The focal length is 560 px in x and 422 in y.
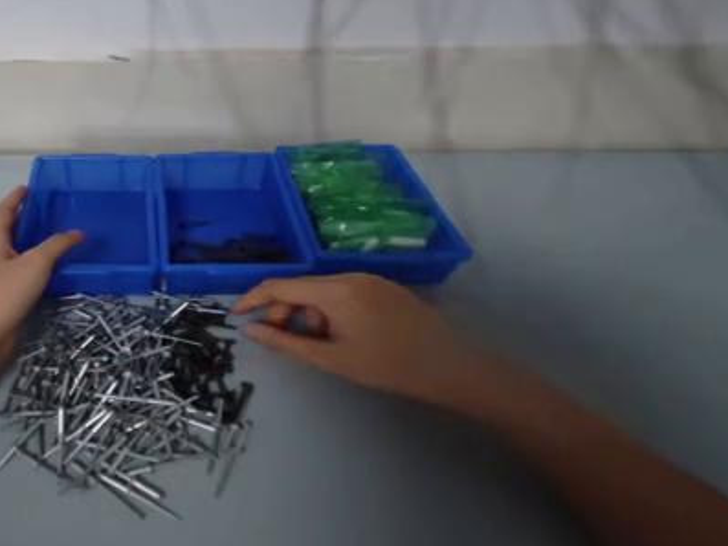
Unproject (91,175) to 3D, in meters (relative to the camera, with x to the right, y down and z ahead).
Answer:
(-0.199, -0.089, 0.415)

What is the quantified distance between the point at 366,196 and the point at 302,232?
0.07 metres

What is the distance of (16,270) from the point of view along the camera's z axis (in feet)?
0.98

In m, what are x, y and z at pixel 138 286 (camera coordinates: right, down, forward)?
(-0.135, 0.020, 0.365)

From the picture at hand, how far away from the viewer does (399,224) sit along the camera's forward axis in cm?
40.5

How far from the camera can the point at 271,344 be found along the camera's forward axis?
1.161 feet

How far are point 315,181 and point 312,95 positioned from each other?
108 millimetres

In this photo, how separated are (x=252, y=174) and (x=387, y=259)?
5.49 inches

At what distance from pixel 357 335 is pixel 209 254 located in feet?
0.41

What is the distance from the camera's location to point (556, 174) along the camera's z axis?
1.970ft

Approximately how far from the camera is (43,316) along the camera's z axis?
351 mm

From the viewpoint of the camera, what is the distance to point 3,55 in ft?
1.18

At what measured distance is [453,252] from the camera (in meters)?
0.43

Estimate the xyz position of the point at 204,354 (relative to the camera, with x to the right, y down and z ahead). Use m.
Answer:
(-0.093, 0.070, 0.376)

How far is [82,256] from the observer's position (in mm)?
387

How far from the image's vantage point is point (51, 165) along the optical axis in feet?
1.31
